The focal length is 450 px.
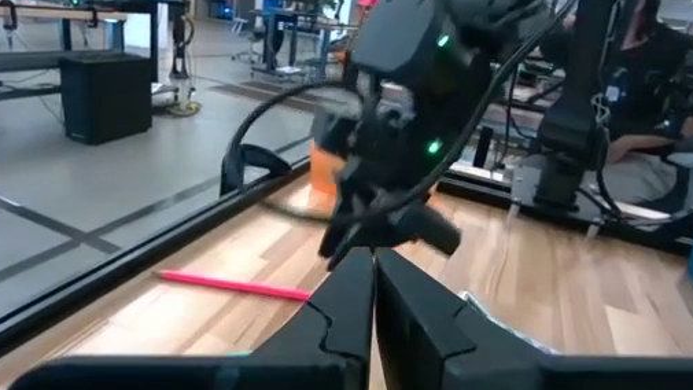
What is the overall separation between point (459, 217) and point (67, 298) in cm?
47.1

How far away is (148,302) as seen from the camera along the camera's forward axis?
1.190ft

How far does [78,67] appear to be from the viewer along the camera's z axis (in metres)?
2.911

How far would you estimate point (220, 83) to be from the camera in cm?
517.0

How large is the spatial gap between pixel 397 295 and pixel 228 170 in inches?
23.19

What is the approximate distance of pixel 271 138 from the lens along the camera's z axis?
3.661 metres

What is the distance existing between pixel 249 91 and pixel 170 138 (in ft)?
5.865

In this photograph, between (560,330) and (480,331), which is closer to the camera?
(480,331)

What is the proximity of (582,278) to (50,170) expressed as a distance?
9.642 ft

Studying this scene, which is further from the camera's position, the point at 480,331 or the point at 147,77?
the point at 147,77

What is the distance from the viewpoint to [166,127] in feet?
12.226

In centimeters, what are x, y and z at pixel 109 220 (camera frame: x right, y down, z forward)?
(-117.7, 12.6, 217.2)

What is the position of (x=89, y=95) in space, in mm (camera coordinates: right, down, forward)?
(-1730, -670, 2941)

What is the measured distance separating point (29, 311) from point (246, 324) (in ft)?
0.513

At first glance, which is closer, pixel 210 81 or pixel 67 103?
pixel 67 103

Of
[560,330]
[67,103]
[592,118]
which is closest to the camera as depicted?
[560,330]

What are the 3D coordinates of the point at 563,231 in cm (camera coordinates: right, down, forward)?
(30.4, 5.1, 62.7)

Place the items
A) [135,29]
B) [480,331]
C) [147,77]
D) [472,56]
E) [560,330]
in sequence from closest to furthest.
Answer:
1. [480,331]
2. [472,56]
3. [560,330]
4. [147,77]
5. [135,29]

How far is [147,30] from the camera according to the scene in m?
4.121

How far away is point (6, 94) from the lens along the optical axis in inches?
121.52

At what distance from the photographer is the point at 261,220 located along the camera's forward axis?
0.532m

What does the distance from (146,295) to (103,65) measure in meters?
3.158

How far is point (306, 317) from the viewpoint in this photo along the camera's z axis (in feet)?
0.225
